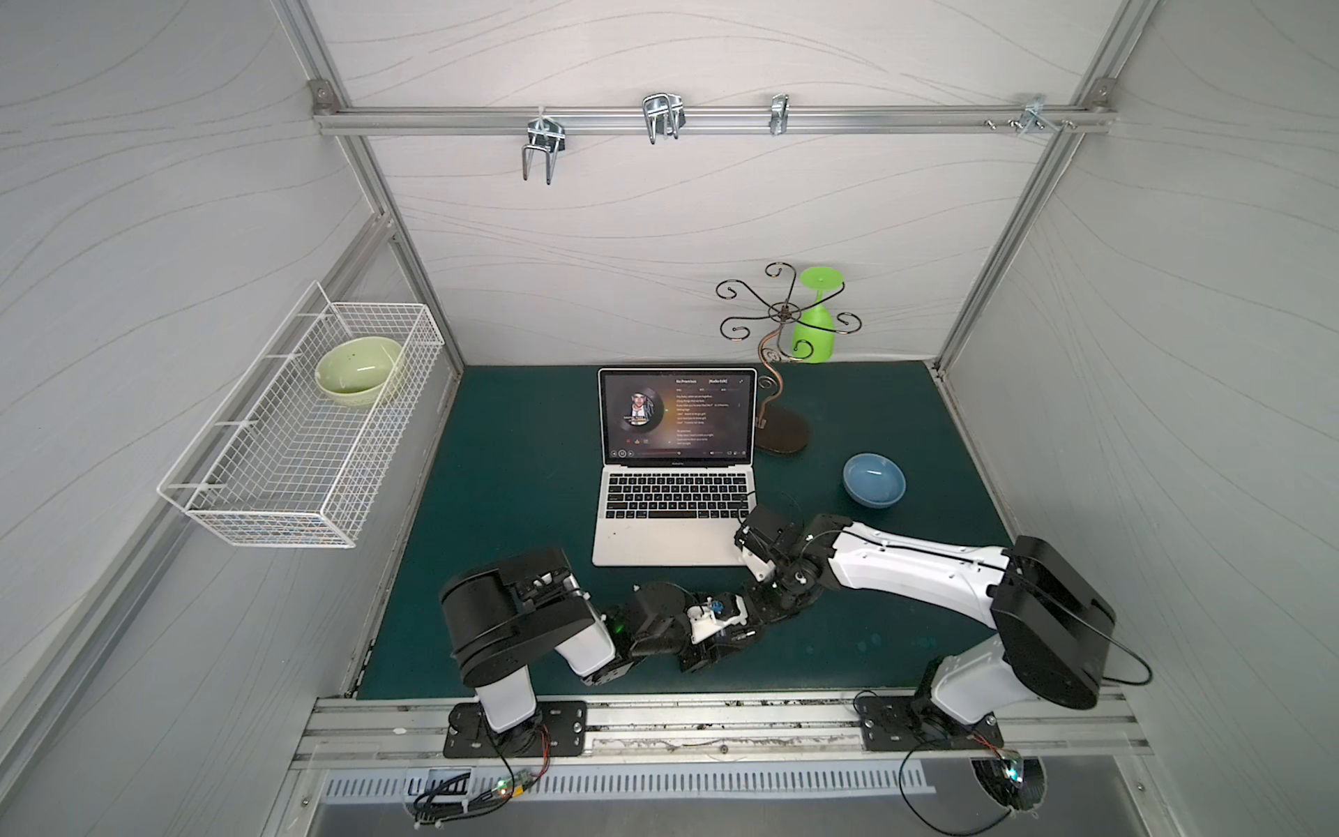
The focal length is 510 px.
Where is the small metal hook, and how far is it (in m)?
(778, 121), 0.795 m
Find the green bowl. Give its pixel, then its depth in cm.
(352, 371), 74.6 cm
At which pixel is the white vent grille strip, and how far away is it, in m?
(423, 783), 0.715 m
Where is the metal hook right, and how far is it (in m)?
(1035, 102), 0.780 m
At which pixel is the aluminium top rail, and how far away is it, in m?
(327, 118), 0.780 m
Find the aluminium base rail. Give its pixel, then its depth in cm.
(690, 727), 76.4 cm
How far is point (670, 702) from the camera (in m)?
0.782
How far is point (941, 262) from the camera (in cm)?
107.1
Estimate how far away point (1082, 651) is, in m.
0.447
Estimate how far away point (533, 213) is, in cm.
96.9
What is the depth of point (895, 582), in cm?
54.1
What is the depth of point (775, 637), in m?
0.832
